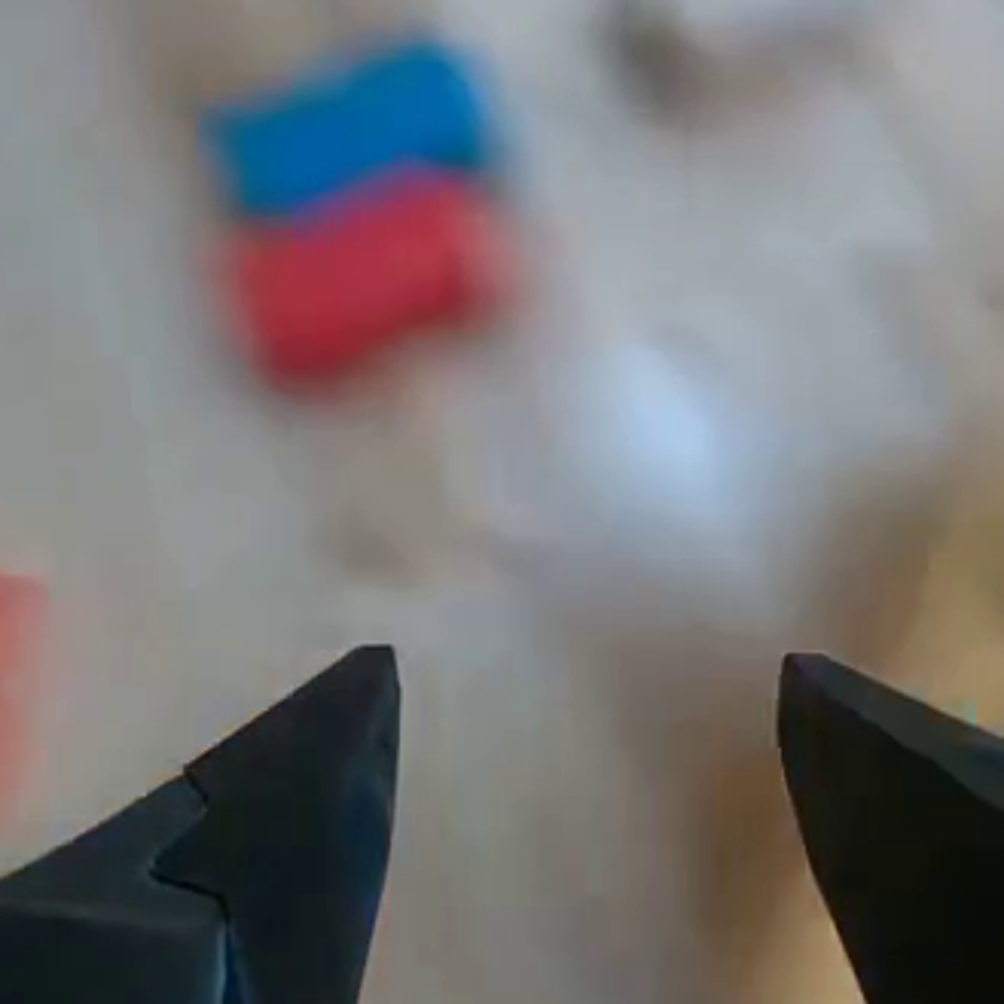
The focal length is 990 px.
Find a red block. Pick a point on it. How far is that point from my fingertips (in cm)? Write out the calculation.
Where the fingertips would meet: at (600, 689), depth ≈ 10.9 cm
Red block: at (376, 270), depth ≈ 22.4 cm
Forward = object depth - fingertip depth = 22.4 - 10.9 = 11.5 cm
Right of the fingertips ≈ -3.9 cm
Down from the fingertips ≈ -7.5 cm
Straight-line distance = sqrt(forward^2 + right^2 + down^2) = sqrt(11.5^2 + (-3.9)^2 + (-7.5)^2) = 14.3 cm
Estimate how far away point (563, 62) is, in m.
0.26
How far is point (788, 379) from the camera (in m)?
0.25
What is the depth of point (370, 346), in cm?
24.4
